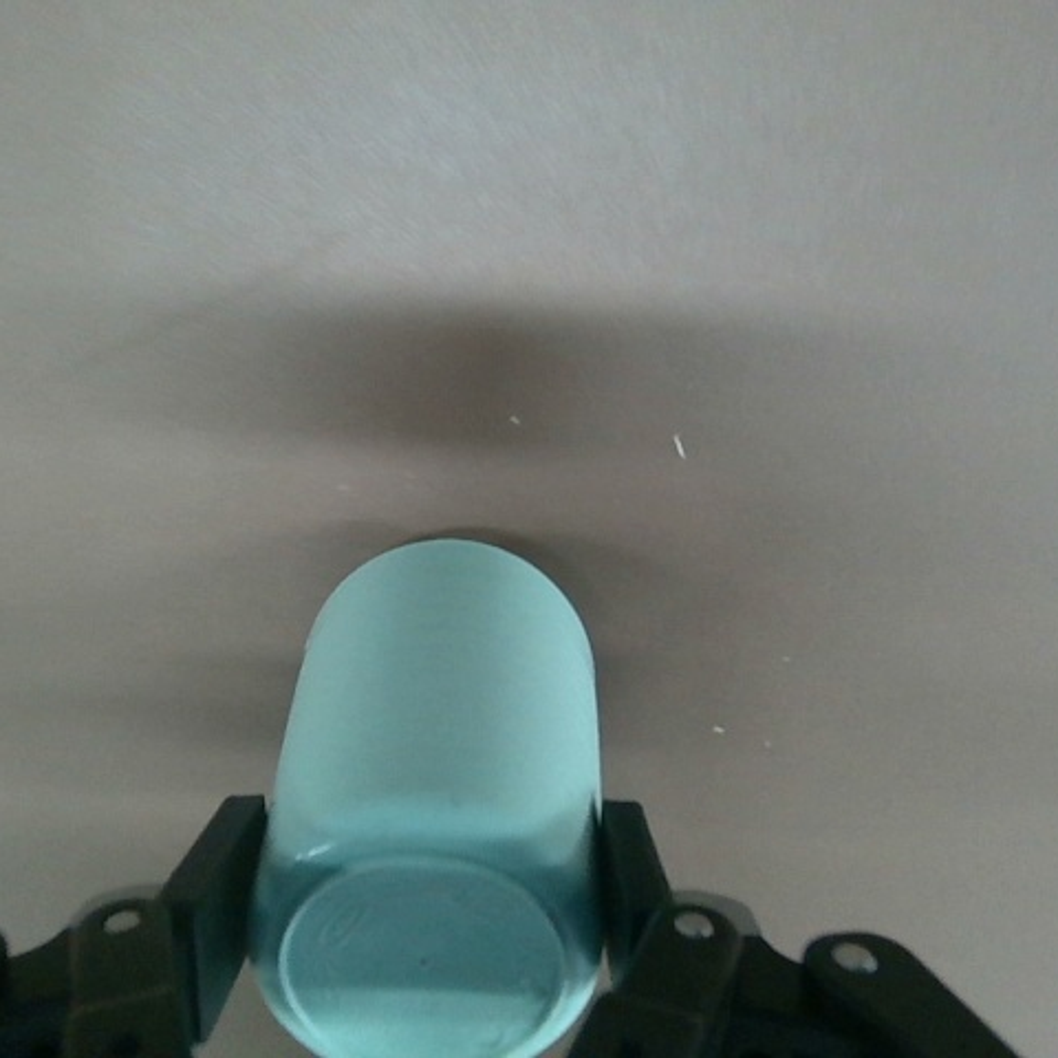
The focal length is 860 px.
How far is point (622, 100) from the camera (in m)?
0.183
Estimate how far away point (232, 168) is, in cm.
18.7
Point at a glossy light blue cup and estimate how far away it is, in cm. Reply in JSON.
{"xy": [428, 898], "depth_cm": 12.5}
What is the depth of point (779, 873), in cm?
24.7
